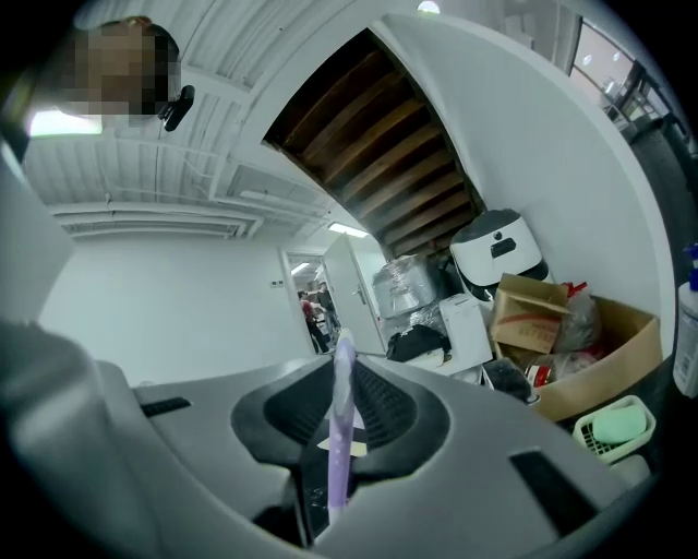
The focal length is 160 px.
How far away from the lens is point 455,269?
1627 mm

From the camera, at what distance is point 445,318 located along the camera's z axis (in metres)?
0.780

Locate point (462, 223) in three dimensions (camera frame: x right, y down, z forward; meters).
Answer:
(1.436, -0.641, 1.735)

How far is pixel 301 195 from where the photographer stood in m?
2.255

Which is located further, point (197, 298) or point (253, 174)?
point (253, 174)

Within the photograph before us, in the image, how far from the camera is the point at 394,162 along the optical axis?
1.326 m

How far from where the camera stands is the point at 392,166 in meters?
1.375

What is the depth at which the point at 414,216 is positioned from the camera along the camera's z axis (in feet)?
6.238

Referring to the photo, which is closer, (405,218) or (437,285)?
(437,285)

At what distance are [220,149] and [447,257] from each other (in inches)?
104.32

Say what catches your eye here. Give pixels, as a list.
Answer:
- purple toothbrush [340, 431]

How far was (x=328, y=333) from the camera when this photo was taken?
3860mm

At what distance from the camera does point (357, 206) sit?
185.1 cm

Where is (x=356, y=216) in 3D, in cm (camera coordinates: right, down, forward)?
(11.1, -67.6, 183.8)

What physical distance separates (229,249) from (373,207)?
1915 mm

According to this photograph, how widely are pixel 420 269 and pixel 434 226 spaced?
1.088m

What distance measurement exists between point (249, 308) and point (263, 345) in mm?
495

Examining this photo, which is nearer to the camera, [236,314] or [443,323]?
[443,323]
